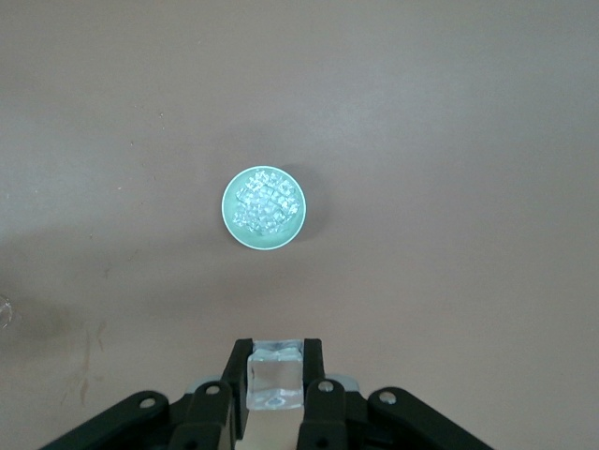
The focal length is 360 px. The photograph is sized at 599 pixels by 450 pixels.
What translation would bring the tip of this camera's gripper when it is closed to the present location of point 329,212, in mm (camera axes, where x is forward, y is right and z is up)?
(460, 59, 84)

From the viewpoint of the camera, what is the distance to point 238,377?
5.01 inches

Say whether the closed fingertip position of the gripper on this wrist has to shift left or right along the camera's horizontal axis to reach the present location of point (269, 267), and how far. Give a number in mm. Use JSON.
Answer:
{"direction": "left", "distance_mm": 47}

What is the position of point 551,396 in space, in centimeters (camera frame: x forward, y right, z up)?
(68.0, 47.4, -32.1)

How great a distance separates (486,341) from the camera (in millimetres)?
662

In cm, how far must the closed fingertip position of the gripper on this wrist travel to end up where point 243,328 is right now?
52.6

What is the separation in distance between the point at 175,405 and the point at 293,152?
52.6 centimetres

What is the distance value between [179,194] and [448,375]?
0.59 metres

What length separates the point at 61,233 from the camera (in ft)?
2.10

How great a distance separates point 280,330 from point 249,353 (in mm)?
537

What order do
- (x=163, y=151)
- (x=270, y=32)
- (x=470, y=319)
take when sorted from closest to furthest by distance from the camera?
(x=270, y=32) → (x=163, y=151) → (x=470, y=319)

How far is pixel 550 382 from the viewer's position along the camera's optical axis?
67.5 cm

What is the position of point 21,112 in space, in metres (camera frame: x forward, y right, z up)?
(0.605, -0.471, 0.191)

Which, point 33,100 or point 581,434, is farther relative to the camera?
point 581,434

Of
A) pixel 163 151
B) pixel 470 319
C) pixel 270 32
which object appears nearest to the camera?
pixel 270 32

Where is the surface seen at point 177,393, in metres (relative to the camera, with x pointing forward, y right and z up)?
(0.693, -0.239, -0.321)

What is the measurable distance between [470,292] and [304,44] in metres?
0.51

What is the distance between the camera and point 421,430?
0.09 meters

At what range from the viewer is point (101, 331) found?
67.3 cm

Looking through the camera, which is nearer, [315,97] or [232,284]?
[315,97]

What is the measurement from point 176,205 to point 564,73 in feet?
2.22

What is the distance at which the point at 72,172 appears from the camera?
0.62 metres

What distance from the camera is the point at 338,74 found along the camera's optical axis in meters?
0.58

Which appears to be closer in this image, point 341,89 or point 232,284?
point 341,89

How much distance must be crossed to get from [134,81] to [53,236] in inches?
12.26

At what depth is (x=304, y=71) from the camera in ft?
1.92

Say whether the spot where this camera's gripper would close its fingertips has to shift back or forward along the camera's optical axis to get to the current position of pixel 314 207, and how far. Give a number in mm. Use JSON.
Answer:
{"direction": "forward", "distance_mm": 459}
